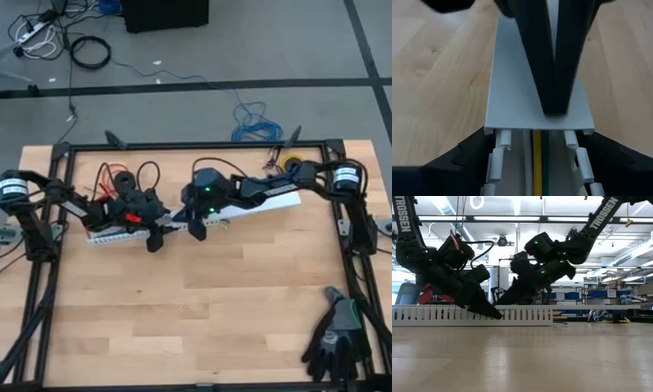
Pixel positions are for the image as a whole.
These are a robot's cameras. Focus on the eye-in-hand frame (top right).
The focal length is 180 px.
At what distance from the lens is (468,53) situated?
0.181 m

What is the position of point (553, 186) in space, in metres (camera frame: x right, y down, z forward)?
(0.019, 0.055, 0.109)

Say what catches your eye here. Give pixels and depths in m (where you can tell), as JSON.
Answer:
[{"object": "flat white lid", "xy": [518, 82], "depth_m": 0.095}, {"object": "cables", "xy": [537, 158]}]

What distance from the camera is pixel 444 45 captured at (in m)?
0.188

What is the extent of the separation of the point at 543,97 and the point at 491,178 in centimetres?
4.1

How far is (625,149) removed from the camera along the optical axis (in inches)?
2.80

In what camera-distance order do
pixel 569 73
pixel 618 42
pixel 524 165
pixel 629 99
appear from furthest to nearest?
pixel 618 42
pixel 629 99
pixel 524 165
pixel 569 73

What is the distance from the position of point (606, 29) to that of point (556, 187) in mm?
203

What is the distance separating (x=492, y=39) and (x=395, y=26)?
0.119m

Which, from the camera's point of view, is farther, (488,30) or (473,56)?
(488,30)

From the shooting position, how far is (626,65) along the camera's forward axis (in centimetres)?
18.3

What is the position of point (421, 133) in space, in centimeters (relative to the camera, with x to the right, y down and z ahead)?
(-7.3, 2.6, 12.4)

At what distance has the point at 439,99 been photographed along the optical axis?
0.144 meters

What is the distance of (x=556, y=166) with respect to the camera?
116 mm

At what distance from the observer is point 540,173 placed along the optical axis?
108 mm

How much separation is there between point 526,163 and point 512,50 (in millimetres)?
73

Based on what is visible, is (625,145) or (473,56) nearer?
(625,145)

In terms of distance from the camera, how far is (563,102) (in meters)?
0.082
